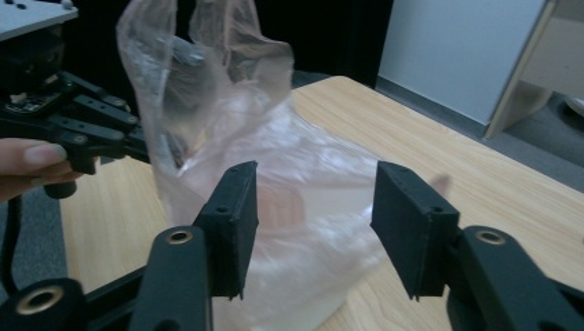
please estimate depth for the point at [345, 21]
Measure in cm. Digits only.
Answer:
145.6
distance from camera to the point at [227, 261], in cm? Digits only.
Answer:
7.2
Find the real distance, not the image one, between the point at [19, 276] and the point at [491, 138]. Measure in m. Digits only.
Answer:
2.064
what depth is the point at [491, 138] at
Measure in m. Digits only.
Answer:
1.487
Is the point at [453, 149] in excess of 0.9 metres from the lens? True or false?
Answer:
false
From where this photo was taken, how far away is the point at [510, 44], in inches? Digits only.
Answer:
49.4
